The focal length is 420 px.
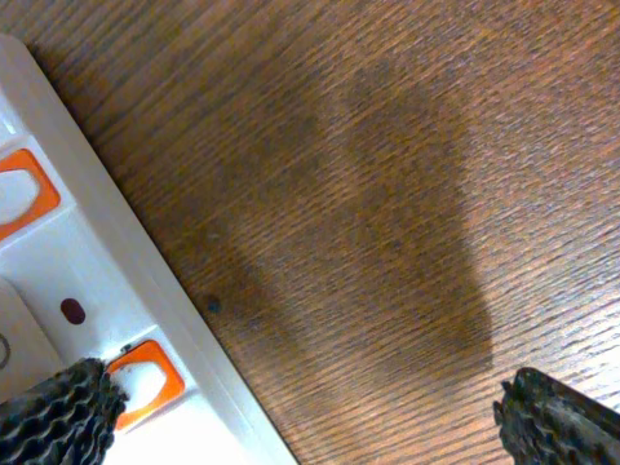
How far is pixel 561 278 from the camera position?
100mm

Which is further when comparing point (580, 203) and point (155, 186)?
point (155, 186)

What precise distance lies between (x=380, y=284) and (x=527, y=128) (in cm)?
5.1

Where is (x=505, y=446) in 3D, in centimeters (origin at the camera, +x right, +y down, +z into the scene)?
(4.8, 5.3, 10.2)

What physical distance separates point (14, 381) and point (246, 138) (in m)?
0.074

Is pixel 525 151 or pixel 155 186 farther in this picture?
pixel 155 186

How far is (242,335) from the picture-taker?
123 mm

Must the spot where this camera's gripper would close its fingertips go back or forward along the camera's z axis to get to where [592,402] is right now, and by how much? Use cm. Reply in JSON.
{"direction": "back", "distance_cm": 2.2}

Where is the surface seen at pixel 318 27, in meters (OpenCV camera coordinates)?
(0.002, -0.049, 0.101)

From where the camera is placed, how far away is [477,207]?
10.1 centimetres

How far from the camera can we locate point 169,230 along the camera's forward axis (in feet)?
0.397

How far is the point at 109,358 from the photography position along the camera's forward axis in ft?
0.330

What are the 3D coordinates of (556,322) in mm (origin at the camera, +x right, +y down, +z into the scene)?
(60, 22, 102)

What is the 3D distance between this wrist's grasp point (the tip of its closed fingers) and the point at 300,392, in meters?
0.030

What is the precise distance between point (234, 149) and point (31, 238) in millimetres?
53

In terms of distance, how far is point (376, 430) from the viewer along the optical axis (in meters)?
0.119

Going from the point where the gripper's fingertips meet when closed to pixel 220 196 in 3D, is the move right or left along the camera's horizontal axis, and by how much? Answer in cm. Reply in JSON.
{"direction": "left", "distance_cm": 2.5}

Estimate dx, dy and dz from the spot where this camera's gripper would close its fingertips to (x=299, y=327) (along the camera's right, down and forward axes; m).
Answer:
(-0.004, -0.008, 0.023)

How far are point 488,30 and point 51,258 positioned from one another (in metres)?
0.113

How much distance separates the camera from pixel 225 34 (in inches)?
4.18

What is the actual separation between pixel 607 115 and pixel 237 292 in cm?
10.1

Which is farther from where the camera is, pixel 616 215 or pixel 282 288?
pixel 282 288

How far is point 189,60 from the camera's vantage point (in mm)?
110

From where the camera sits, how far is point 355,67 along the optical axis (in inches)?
3.97

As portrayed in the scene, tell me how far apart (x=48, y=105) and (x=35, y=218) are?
32mm
